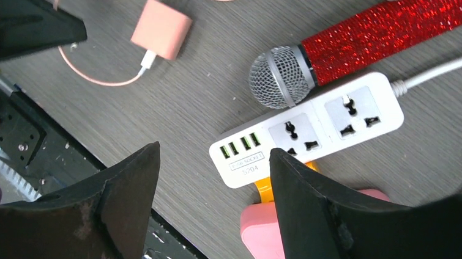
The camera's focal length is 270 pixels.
[request] Compared with the left side of the image, does the right side show less or more of the white power strip near (319, 123)?
[reply] more
[request] Would a gripper starting at the right edge of the image have less or more risk of hitting the white power strip near (319, 123) than one at the left edge?
[reply] more
[request] In a sideways sweep starting at the far right edge of the camera view, does the gripper line up with the red glitter microphone near (356, 38) after or before its current spot?
[reply] before
